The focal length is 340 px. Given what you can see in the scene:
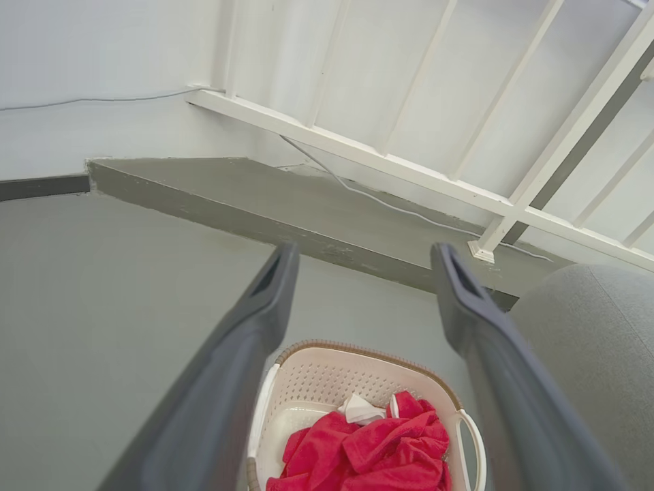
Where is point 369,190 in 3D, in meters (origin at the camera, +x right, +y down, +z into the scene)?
(0.138, -0.179, 1.075)

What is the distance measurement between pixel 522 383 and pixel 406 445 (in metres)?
0.45

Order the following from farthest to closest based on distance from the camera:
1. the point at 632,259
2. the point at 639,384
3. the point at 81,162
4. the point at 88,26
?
the point at 632,259 → the point at 81,162 → the point at 88,26 → the point at 639,384

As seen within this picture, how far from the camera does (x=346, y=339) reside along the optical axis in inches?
26.75

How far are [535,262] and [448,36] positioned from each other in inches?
29.28

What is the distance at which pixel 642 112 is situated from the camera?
838 millimetres

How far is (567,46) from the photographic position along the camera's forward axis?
80.8 centimetres

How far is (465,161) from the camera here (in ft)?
2.61

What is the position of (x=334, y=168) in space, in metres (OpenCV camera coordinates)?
(0.023, -0.248, 1.072)

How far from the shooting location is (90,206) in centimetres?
74.9

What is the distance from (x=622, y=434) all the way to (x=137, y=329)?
0.73 meters

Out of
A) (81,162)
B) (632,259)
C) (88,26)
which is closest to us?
(88,26)

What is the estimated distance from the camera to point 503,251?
1034 mm

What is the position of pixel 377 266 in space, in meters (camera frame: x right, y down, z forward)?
(0.126, 0.054, 0.838)

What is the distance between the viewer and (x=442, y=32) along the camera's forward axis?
62.8cm

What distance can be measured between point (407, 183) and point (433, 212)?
131 mm

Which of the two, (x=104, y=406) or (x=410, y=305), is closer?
(x=104, y=406)

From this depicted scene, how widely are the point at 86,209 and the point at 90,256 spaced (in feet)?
0.49

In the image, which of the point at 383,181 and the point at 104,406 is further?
the point at 383,181

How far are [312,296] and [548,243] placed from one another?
2.974 feet

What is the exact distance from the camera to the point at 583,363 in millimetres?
481

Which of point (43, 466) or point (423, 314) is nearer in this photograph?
point (43, 466)

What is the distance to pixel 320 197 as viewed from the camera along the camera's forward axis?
93.2 cm
